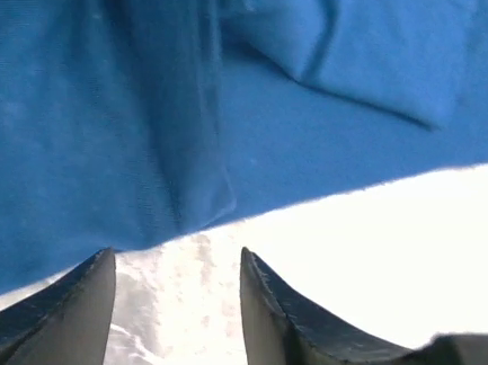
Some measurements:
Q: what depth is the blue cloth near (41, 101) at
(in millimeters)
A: Roughly 167 mm.
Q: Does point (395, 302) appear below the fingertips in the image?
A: Yes.
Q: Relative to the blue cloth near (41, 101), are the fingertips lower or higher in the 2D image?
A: Lower.
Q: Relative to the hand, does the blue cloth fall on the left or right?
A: Left.
